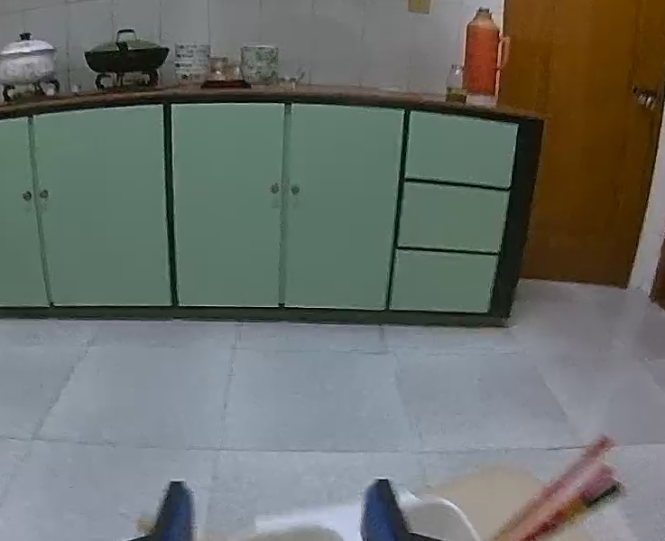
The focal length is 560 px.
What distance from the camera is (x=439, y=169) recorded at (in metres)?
1.731

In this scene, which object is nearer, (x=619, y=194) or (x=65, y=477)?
(x=65, y=477)

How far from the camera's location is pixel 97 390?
4.729ft

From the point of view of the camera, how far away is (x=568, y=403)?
5.075 ft

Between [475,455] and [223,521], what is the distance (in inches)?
25.44

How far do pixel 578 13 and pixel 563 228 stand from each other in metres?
0.988

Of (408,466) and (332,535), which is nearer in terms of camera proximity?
(332,535)

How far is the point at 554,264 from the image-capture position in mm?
2491

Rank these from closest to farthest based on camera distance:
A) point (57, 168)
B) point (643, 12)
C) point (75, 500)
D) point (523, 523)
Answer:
point (523, 523) → point (75, 500) → point (57, 168) → point (643, 12)

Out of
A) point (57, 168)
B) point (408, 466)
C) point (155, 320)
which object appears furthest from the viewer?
point (155, 320)

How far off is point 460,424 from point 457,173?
791 mm

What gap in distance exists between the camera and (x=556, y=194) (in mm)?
2366

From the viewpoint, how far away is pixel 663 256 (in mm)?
2346

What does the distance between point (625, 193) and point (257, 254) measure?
178.2cm

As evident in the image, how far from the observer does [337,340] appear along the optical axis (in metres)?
1.801

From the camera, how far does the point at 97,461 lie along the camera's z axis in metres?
1.171

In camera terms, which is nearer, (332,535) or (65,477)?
(332,535)

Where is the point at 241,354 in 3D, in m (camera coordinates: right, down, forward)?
(-0.282, 0.259, 1.688)

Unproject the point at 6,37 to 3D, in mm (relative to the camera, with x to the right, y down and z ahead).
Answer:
(-1309, -1033, 1882)

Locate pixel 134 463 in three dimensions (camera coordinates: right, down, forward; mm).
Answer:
(-462, 447, 1182)

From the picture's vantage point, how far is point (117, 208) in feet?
5.545

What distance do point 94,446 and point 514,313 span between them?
1.610 meters

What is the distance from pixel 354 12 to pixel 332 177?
79.6 centimetres
